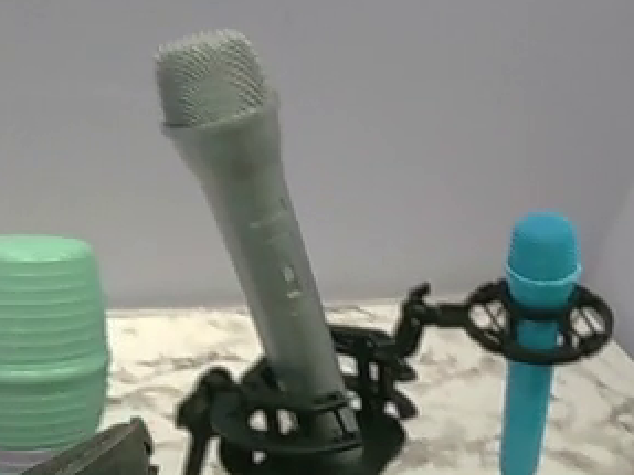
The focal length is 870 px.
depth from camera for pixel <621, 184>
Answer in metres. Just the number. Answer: 1.127
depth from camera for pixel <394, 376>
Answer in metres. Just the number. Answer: 0.447
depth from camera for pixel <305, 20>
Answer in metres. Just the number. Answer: 0.830
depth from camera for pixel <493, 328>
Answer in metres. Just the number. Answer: 0.561
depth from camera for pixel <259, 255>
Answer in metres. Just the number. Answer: 0.392
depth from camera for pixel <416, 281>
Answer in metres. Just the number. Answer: 1.081
